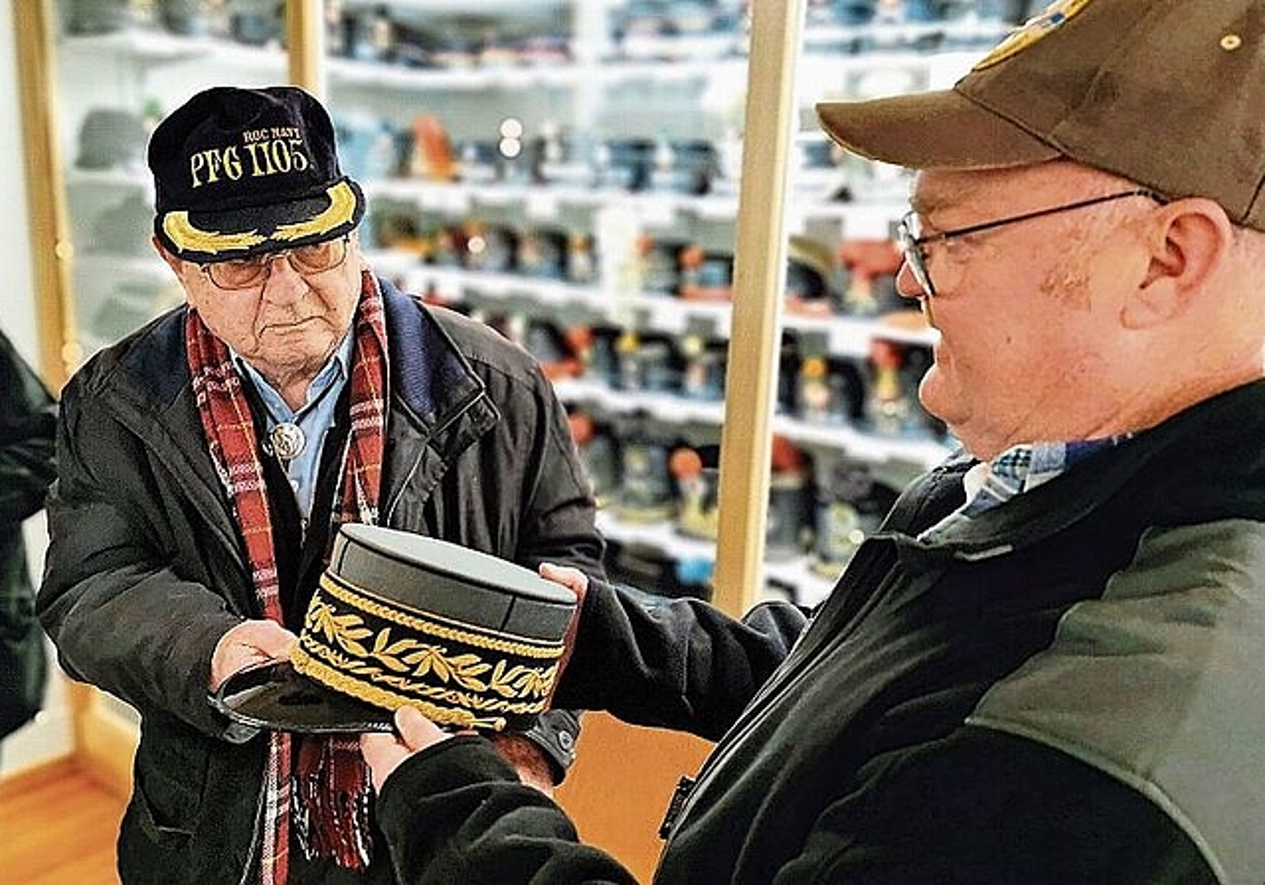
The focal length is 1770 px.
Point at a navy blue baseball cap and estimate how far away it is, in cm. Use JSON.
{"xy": [250, 174], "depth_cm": 136.7}
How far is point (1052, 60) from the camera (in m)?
0.995
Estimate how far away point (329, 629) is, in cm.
114.2
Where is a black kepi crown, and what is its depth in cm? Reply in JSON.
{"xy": [412, 641], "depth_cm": 112.5}
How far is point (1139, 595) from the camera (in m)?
0.961
